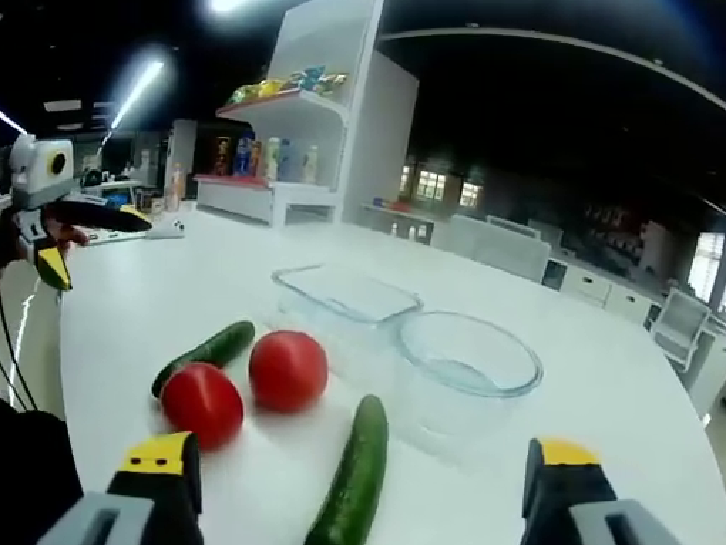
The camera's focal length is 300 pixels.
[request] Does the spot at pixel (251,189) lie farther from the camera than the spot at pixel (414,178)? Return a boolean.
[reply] false
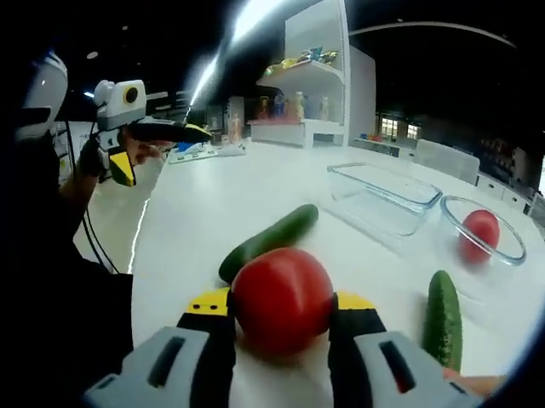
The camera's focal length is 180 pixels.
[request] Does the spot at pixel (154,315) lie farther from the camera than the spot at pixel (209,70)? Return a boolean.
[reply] false
